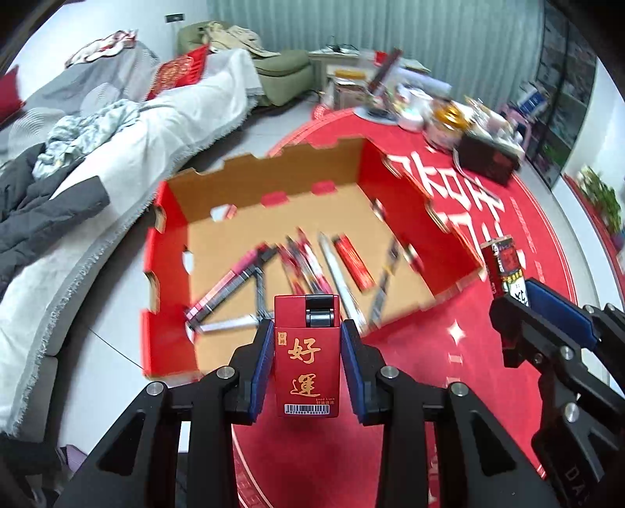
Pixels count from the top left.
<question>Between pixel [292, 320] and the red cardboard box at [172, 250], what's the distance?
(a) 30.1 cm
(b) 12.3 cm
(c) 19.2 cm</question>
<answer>(c)</answer>
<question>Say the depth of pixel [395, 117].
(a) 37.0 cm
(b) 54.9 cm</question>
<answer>(b)</answer>
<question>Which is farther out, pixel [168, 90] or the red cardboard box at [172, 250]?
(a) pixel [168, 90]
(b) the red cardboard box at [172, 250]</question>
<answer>(a)</answer>
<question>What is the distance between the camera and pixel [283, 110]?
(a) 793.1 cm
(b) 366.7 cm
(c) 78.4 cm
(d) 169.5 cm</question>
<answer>(d)</answer>
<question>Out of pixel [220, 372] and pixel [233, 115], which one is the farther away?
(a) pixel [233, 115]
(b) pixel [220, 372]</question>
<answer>(a)</answer>
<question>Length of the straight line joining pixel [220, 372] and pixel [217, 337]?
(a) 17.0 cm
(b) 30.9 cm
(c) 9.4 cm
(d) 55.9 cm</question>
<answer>(a)</answer>
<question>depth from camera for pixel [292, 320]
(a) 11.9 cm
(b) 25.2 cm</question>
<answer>(a)</answer>
